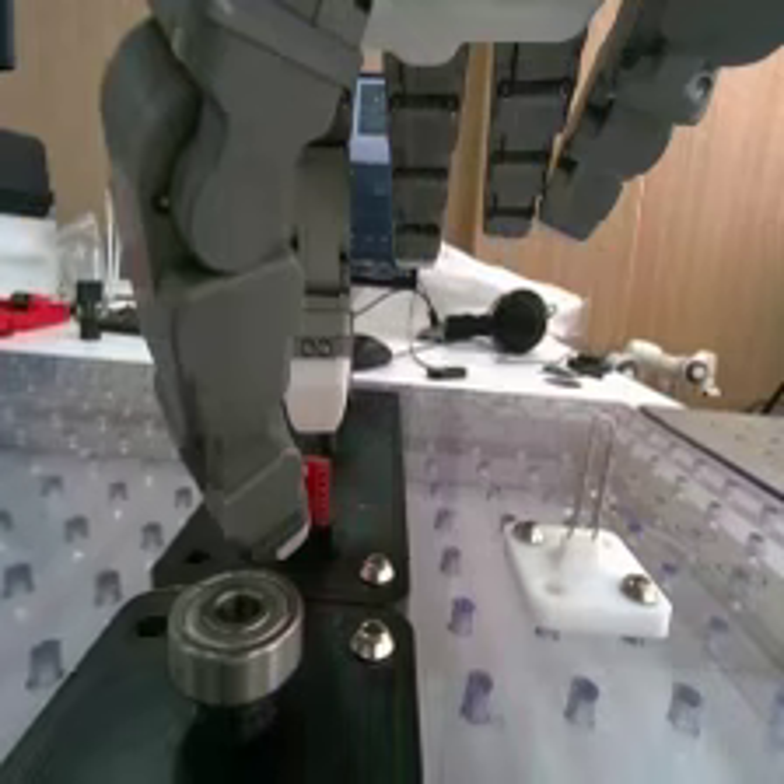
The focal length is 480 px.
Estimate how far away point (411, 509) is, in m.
0.19
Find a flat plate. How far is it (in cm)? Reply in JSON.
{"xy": [334, 719], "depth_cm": 8.9}
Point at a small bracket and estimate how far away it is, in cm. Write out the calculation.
Pixel: (589, 589)
Endpoints: (515, 574), (655, 586)
Size in the image = √((655 − 515)² + (586 − 574)²) = 141 px
Physical size ≈ 3.8 cm
Depth = focal length × physical size ÷ size in the image = 480 × 3.8 ÷ 141 = 12.9 cm
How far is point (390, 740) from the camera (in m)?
0.09
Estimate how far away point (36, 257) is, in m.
1.17
